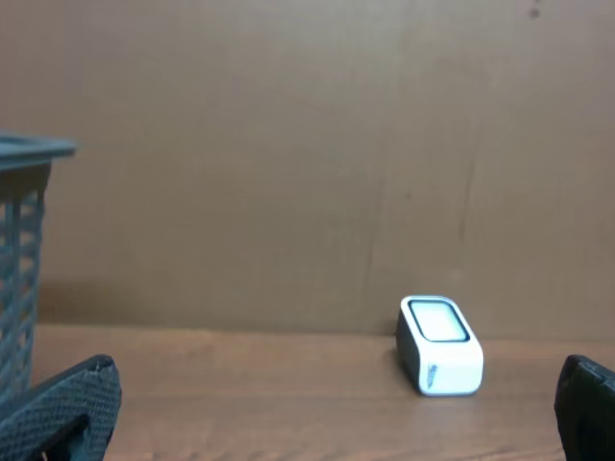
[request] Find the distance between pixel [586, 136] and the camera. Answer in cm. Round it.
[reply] The depth is 64 centimeters.
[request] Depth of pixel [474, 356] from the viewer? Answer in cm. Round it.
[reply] Roughly 52 centimeters from the viewpoint.
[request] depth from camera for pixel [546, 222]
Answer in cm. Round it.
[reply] Its depth is about 67 centimeters.
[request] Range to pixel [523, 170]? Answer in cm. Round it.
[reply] 65 centimeters.
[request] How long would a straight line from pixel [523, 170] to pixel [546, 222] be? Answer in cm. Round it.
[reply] Around 10 centimeters.
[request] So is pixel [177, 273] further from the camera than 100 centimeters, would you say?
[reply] No
